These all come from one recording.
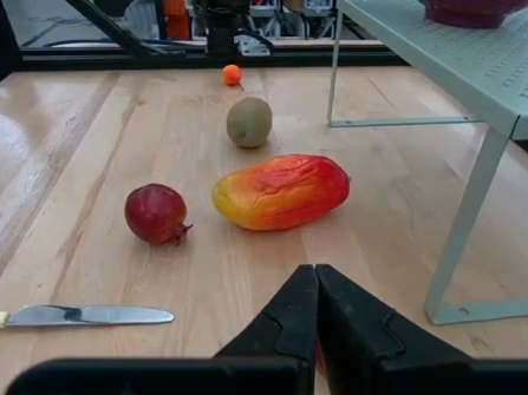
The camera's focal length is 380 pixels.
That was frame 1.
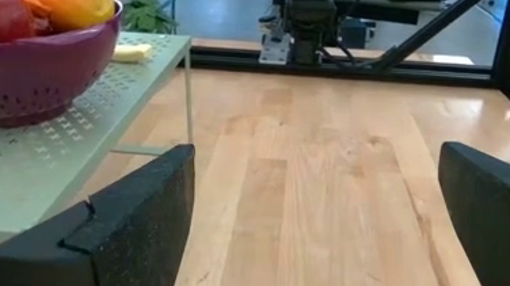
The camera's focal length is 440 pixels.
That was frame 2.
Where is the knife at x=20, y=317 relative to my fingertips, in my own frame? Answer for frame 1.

I can touch the knife at x=20, y=317 with my fingertips by moving 184 millimeters to the left, 100 millimeters down and 117 millimeters forward.

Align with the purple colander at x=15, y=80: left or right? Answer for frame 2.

For alignment with the purple colander at x=15, y=80, the direction of travel is left.

